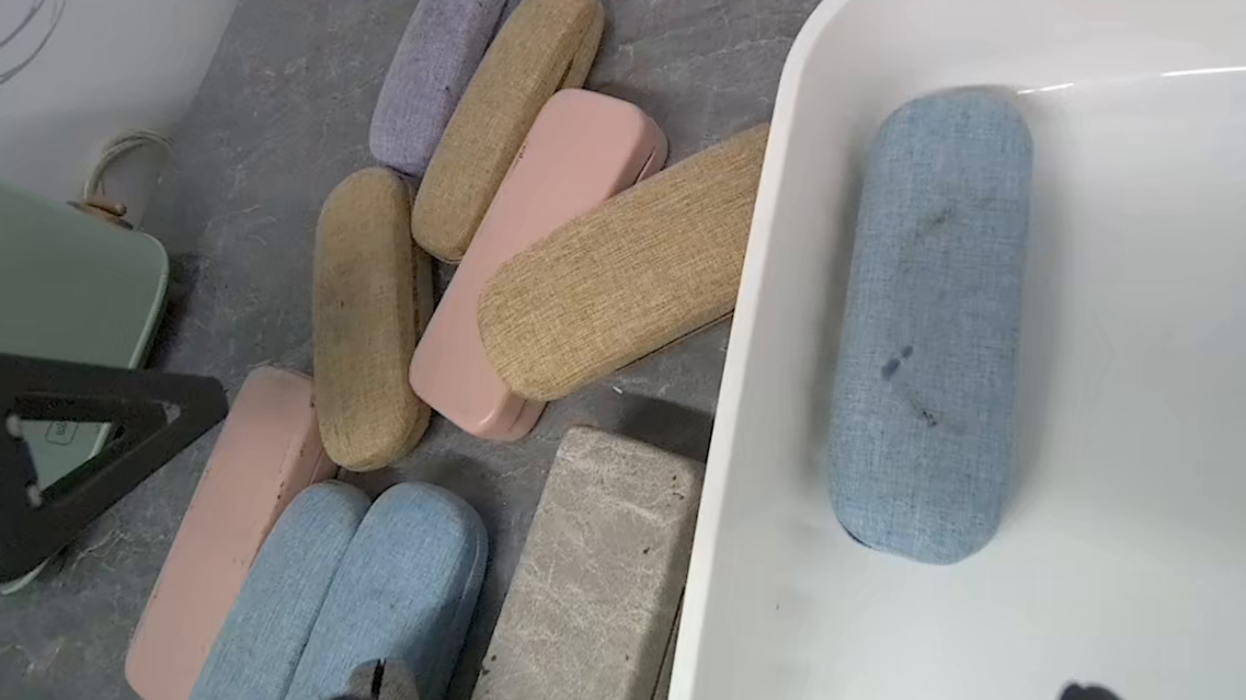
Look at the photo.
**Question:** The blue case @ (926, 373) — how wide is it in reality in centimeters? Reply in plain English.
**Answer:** Maybe 5.7 cm.

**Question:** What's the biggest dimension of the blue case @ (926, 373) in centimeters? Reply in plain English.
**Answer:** I make the blue case @ (926, 373) about 15.5 cm.

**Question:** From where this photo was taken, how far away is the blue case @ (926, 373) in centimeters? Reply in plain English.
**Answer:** About 24.3 cm.

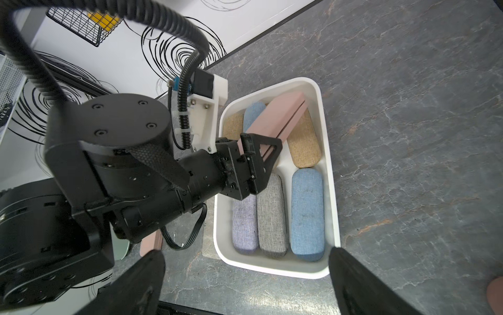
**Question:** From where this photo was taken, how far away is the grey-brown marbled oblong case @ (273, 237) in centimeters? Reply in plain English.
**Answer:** About 35.0 cm.

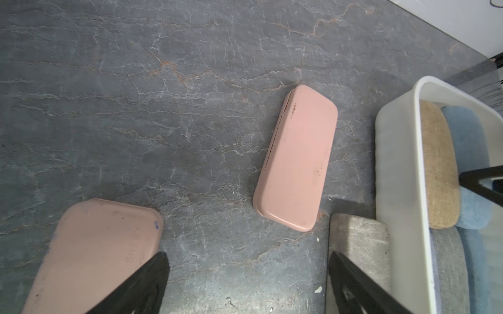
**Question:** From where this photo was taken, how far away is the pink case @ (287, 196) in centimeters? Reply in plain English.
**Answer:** About 18.8 cm.

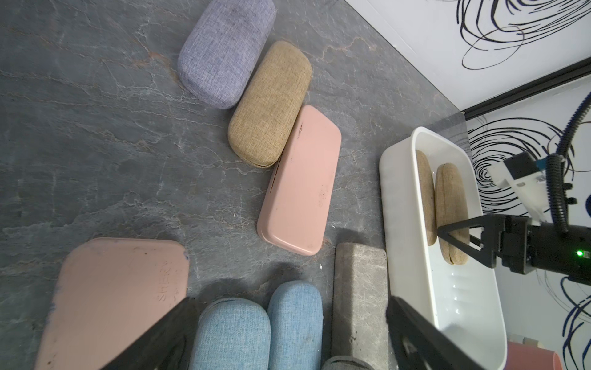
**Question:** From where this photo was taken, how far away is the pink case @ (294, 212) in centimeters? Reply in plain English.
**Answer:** About 21.2 cm.

